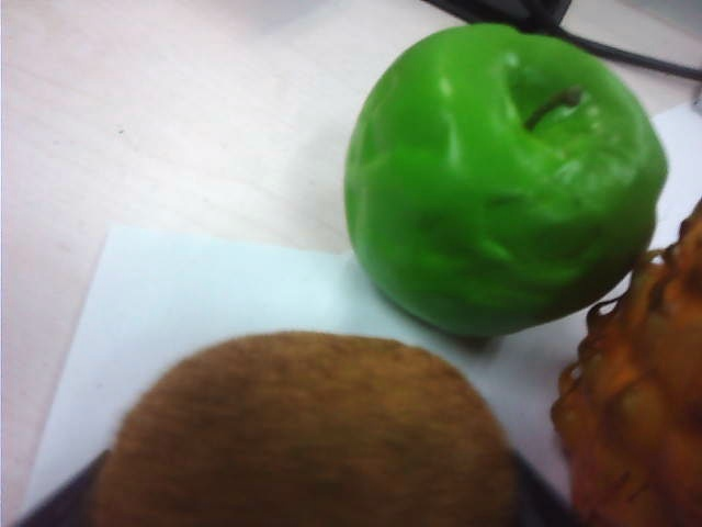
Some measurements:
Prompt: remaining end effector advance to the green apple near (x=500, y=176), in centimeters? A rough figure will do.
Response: 3 centimeters or so.

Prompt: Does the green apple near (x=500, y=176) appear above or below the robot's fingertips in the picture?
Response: The green apple near (x=500, y=176) appears above the robot's fingertips in the picture.

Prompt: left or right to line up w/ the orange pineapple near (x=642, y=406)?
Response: Going by the photo, right.

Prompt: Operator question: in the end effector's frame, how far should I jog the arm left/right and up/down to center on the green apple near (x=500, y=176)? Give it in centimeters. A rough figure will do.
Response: You'd move 4 centimeters to the right and 4 centimeters up.

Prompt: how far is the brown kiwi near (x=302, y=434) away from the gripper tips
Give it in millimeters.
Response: Around 21 millimeters, I'd say.

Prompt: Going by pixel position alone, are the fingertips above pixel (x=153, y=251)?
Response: No.

